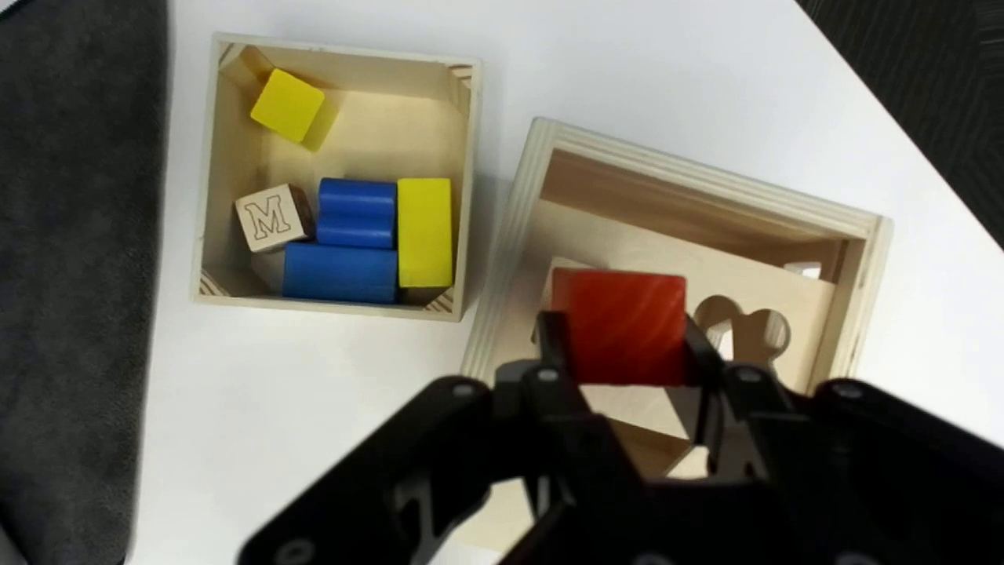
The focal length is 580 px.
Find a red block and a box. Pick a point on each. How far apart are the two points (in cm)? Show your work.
Red block: at (622, 307), depth ≈ 15.2 cm
Box: at (402, 96), depth ≈ 34.3 cm
Gap across the image ≈ 15.0 cm
Depth gap = 34.3 - 15.2 = 19.1 cm
Straight-line distance = √(gap across the image² + depth gap²) = √(15.0² + 19.1²) = 24.3 cm
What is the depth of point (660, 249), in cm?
22.4
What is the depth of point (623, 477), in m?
0.09
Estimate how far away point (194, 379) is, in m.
0.34
